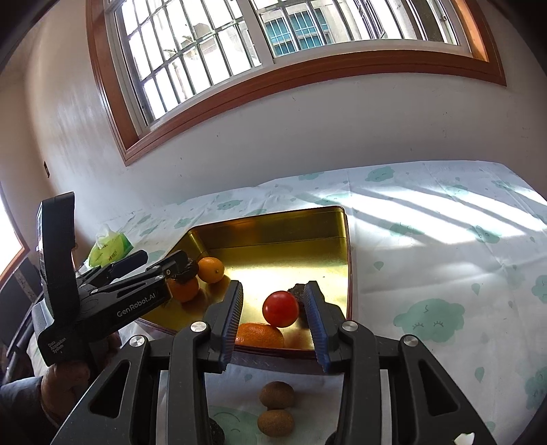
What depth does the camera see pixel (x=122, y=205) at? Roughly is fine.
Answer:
1005 mm.
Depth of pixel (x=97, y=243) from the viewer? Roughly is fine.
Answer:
389 mm.
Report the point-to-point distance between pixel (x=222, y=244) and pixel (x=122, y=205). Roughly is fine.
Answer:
1068 mm.
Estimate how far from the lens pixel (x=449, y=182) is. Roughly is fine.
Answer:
284 mm.
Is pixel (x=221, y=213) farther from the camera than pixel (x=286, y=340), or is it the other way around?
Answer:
Pixel (x=221, y=213).
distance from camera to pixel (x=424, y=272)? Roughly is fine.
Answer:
175 mm.
